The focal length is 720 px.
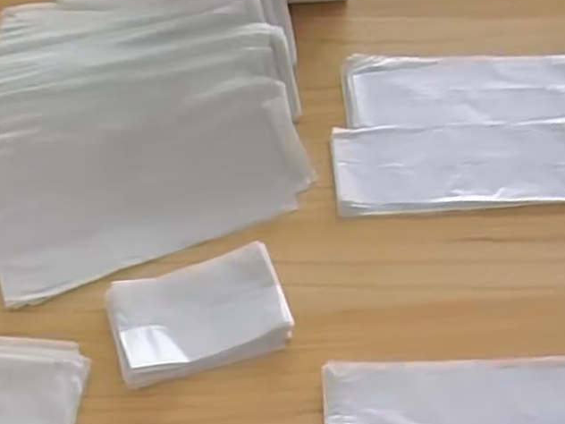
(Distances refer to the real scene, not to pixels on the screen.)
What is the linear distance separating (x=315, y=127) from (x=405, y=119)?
83 millimetres

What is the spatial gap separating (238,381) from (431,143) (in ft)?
0.901

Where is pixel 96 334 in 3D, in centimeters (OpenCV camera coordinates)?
(-14.1, 9.2, 54.7)

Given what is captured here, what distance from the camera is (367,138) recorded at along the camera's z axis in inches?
24.92

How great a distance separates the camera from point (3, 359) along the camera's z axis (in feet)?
1.747

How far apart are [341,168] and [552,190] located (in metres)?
0.182

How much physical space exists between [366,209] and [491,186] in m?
0.113

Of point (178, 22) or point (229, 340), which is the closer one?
point (229, 340)

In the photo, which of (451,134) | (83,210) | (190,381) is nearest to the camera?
(190,381)

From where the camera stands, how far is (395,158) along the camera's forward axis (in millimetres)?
628

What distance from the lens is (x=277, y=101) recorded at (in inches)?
23.54

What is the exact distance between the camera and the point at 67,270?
573mm

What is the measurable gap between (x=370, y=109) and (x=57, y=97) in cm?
27.2

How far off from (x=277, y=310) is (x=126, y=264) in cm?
13.2

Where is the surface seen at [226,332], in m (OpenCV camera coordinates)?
(-0.042, 0.090, 0.540)

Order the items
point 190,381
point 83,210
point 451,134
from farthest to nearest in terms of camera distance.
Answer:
1. point 451,134
2. point 83,210
3. point 190,381

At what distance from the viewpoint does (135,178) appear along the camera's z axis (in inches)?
23.34

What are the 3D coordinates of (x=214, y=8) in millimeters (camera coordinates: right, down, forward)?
(-59, -176, 623)

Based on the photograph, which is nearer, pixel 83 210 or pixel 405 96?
pixel 83 210

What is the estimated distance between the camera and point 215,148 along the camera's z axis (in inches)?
23.71

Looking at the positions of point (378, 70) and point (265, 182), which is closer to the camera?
point (265, 182)

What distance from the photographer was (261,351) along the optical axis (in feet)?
1.755

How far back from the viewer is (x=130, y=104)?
59.6 cm
